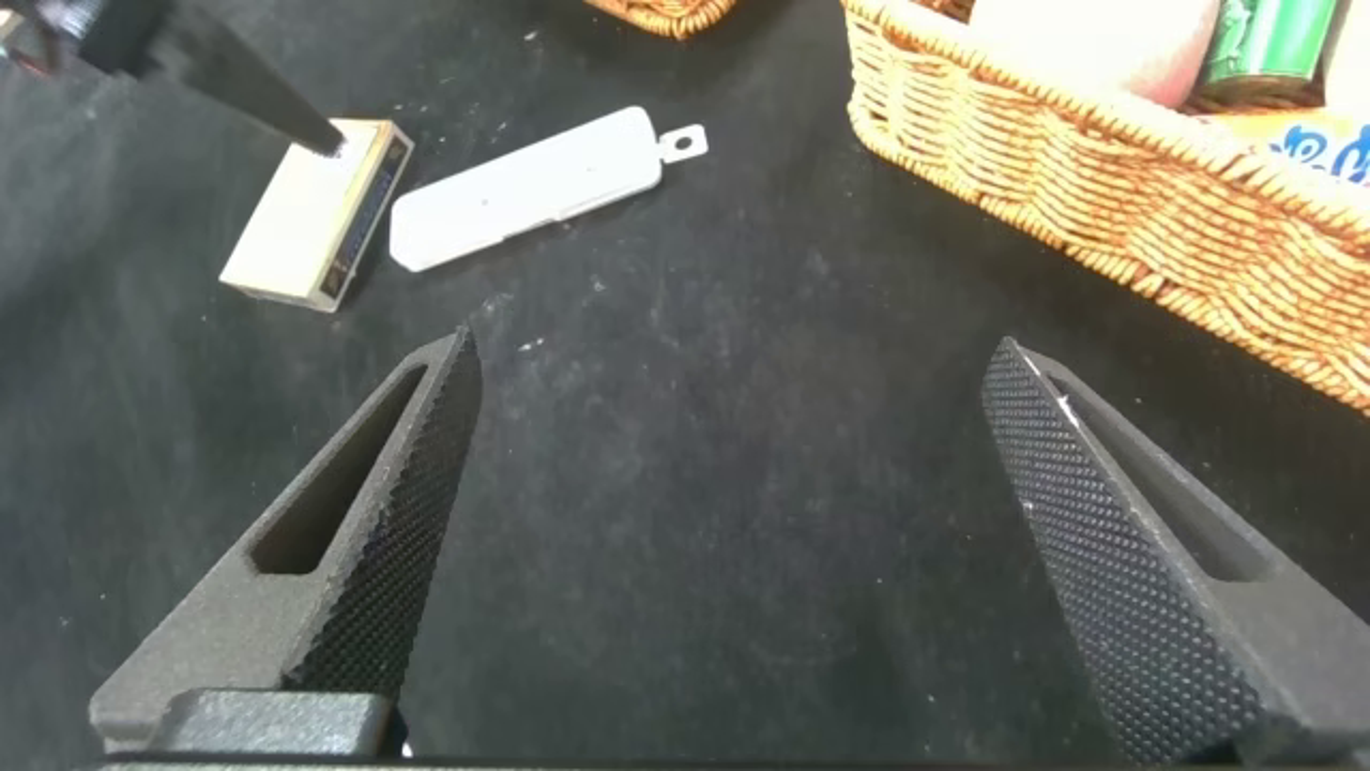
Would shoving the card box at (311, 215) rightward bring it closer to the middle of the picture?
yes
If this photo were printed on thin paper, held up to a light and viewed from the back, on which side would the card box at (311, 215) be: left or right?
right
